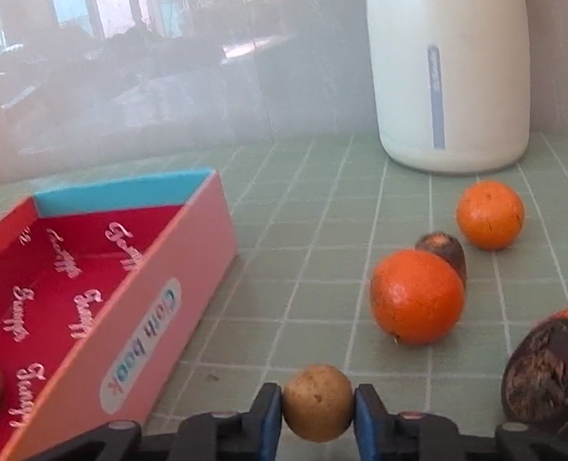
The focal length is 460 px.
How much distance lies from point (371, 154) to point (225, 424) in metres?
0.35

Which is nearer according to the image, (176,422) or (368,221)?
(176,422)

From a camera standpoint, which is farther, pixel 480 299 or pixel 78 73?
pixel 78 73

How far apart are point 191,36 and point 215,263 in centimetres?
32.3

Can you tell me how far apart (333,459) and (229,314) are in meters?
0.11

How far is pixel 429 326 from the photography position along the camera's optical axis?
0.607 ft

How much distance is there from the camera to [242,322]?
9.58 inches

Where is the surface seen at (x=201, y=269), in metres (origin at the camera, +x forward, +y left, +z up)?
(0.253, 0.045, -0.021)

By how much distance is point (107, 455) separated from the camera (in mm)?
74

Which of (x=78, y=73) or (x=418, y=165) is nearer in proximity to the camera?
(x=418, y=165)

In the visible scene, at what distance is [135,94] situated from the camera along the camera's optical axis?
0.54 m

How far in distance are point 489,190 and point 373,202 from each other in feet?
0.33

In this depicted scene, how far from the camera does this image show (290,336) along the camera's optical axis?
8.93 inches

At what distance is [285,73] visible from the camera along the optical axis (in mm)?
476

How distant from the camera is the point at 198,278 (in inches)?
9.76

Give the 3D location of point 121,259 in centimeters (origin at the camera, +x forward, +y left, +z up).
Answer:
(32.5, 11.7, -1.9)

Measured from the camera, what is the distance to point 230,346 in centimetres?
22.8
